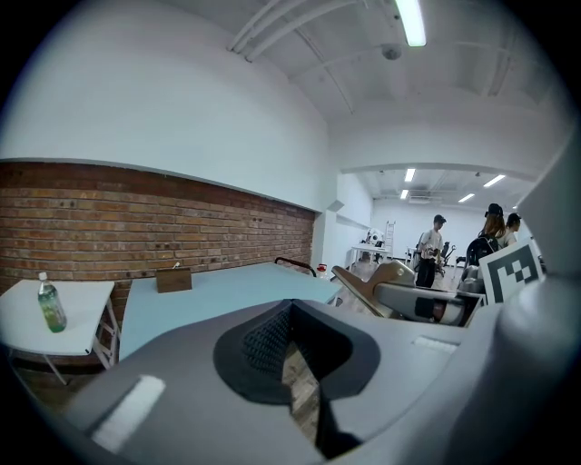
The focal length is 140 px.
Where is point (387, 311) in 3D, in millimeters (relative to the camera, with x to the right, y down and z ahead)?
(121, 97, 132)

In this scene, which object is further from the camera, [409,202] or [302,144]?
[409,202]

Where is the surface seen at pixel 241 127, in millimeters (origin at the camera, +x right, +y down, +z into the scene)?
(-368, -812, 875)

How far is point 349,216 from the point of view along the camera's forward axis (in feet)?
10.331

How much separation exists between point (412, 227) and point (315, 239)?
20.239 ft

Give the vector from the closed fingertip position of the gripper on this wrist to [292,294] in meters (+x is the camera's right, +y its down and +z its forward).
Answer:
(0.017, 0.315, 0.649)

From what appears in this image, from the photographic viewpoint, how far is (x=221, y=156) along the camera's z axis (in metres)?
0.812

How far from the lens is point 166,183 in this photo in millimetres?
669

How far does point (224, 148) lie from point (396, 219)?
7.363 meters

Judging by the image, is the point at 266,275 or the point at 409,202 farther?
the point at 409,202

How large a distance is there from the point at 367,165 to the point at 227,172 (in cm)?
185.4

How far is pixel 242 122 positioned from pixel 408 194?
728.0cm

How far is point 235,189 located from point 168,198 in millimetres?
481

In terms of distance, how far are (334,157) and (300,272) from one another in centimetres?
188.3

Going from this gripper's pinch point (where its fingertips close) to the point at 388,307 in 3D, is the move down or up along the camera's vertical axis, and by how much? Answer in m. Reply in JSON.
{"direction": "down", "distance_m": 0.037}

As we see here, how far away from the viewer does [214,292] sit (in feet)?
2.174

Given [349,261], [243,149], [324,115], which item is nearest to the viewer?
[243,149]

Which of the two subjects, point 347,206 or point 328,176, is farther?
point 347,206

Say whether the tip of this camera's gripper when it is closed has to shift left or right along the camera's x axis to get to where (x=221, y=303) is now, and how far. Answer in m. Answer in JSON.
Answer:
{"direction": "left", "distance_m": 0.328}

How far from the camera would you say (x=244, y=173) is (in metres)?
0.968

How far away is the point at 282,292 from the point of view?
77.4 centimetres

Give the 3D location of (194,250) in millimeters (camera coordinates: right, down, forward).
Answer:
(-669, 129, 859)

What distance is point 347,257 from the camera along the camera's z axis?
370.2cm

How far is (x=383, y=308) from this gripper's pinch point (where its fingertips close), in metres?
0.120

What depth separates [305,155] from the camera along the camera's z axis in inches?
61.18

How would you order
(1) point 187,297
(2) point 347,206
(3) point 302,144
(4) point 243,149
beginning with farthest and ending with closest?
(2) point 347,206
(3) point 302,144
(4) point 243,149
(1) point 187,297

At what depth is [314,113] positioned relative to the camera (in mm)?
1667
